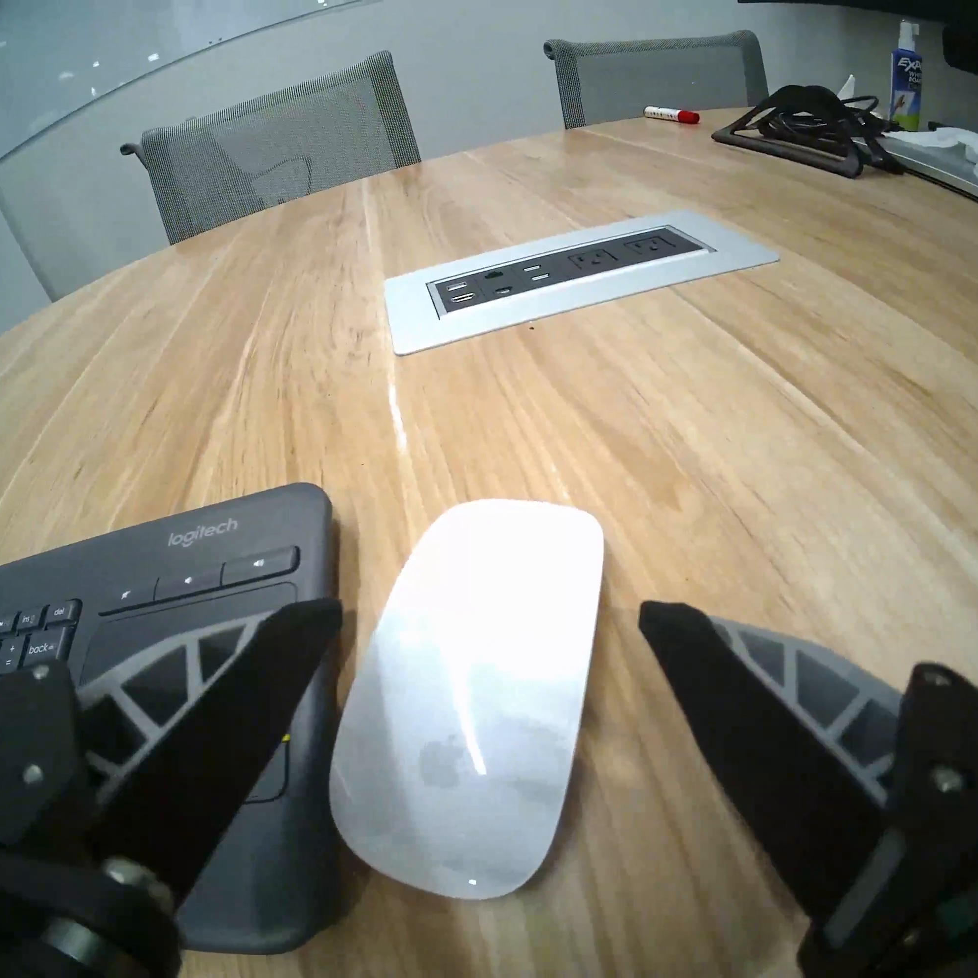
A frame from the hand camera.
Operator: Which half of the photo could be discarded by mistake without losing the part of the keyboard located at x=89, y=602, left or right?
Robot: right
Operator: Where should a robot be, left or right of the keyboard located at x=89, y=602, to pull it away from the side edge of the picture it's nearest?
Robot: right
